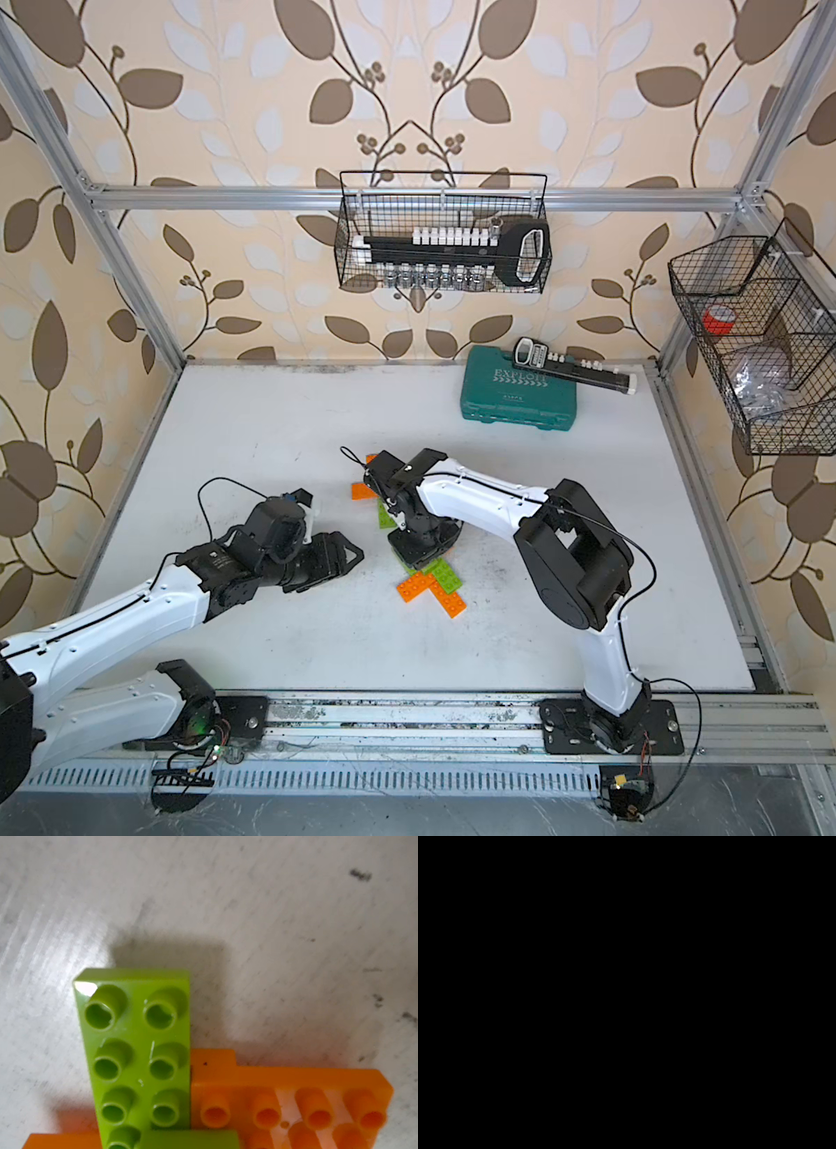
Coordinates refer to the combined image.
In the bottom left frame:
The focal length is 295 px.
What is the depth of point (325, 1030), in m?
0.111
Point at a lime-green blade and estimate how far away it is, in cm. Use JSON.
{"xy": [135, 1057], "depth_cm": 8.9}
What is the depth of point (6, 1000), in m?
0.104
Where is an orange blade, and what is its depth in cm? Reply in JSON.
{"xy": [290, 1111], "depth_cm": 10.0}
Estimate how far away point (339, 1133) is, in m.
0.103
